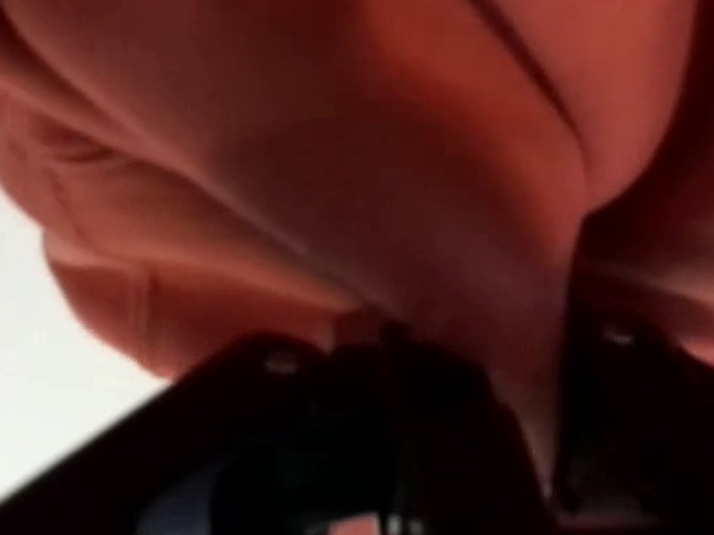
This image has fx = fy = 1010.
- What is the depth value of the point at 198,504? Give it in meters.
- Approximately 0.103 m.
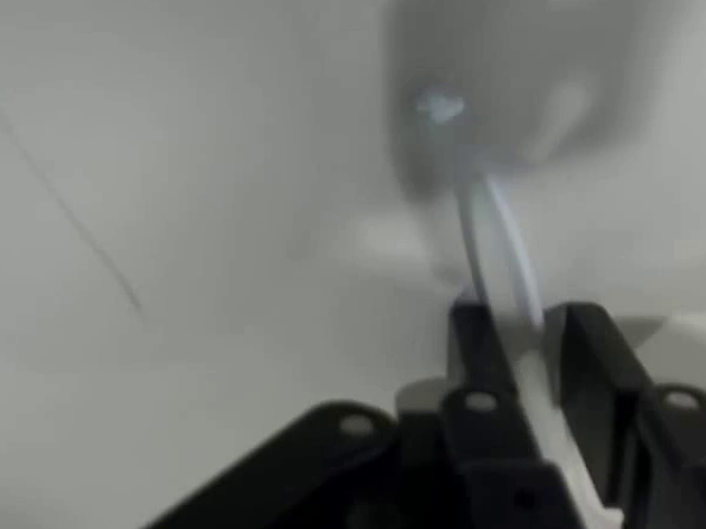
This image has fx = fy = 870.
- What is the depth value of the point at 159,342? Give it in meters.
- Approximately 0.175 m.
